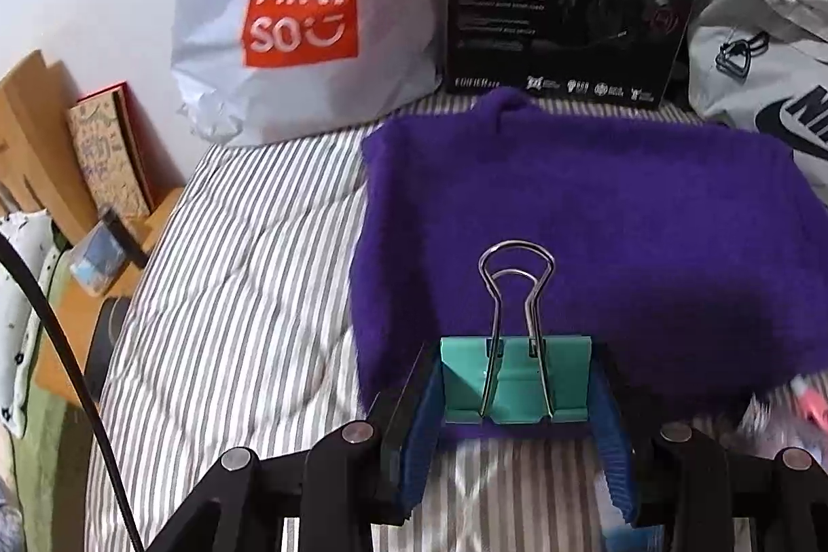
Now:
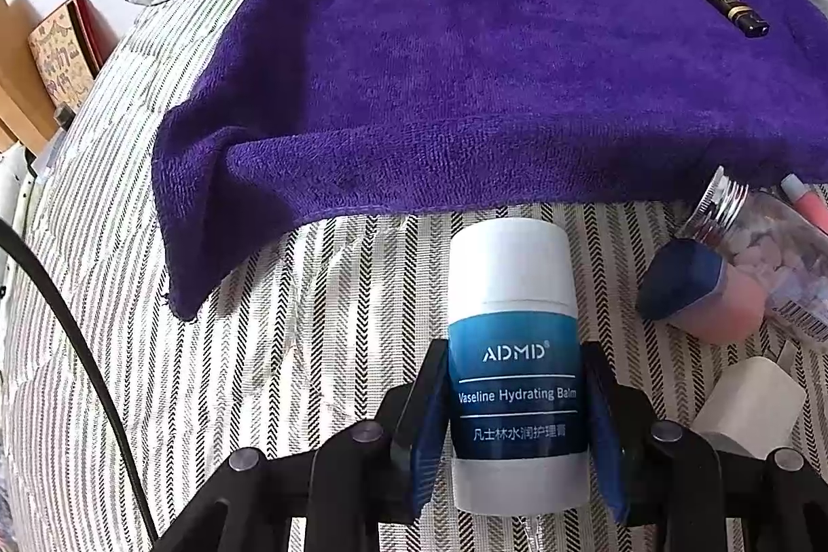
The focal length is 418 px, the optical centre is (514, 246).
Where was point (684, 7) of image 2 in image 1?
[720, 223]
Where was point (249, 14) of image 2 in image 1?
[381, 238]
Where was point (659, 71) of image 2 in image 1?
[704, 299]
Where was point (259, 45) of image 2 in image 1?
[398, 275]
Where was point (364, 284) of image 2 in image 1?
[513, 483]
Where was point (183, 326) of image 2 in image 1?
hidden
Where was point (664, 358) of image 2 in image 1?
hidden
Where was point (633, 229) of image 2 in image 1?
hidden
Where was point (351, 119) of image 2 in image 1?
hidden
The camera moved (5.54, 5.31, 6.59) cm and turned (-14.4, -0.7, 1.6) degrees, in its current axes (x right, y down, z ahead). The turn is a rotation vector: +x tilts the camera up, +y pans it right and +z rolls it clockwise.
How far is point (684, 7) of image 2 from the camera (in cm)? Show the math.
Match in image 1: (720, 223)
Lens distortion: too large to triangulate
Depth ~ 21.0 cm
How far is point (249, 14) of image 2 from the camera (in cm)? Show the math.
Match in image 1: (381, 238)
Lens distortion: too large to triangulate
Depth ~ 14.5 cm
